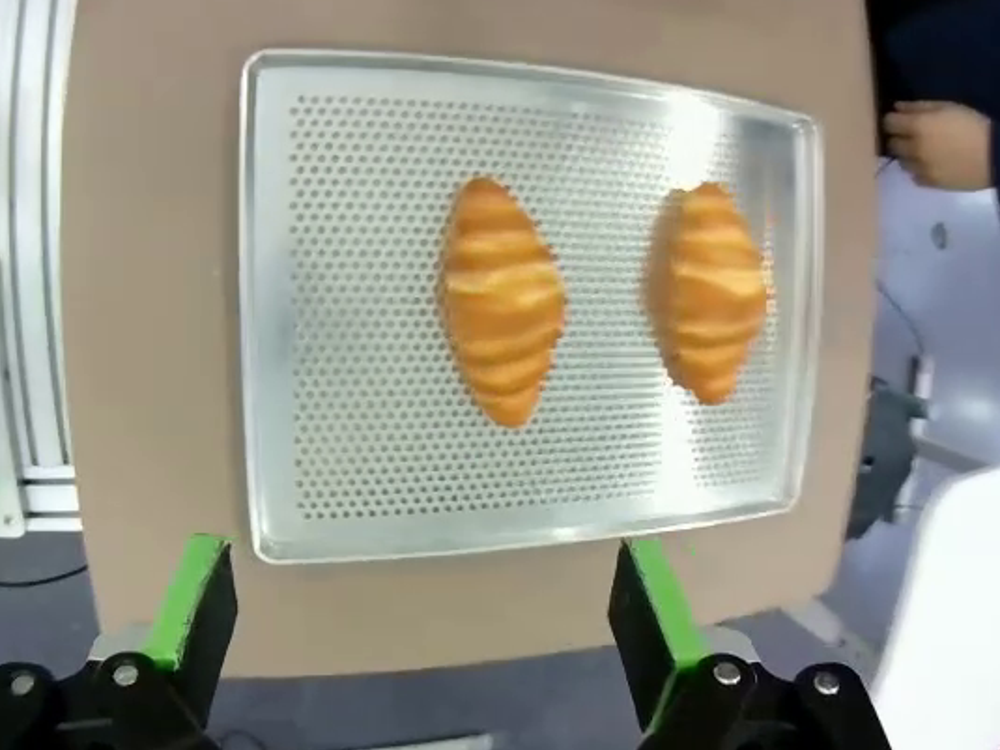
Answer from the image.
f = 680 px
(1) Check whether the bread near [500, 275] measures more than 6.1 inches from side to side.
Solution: No.
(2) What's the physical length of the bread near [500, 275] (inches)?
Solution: Taking its longest dimension, the bread near [500, 275] measures about 5.4 inches.
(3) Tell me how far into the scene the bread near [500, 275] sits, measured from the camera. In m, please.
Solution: Looking through the camera, the bread near [500, 275] is about 0.365 metres away.
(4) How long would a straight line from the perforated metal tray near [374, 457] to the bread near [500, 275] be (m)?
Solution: Straight-line distance, the perforated metal tray near [374, 457] to the bread near [500, 275]: 0.136 metres.
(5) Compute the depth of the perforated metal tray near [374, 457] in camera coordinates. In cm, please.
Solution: Looking through the camera, the perforated metal tray near [374, 457] is about 41.2 centimetres away.
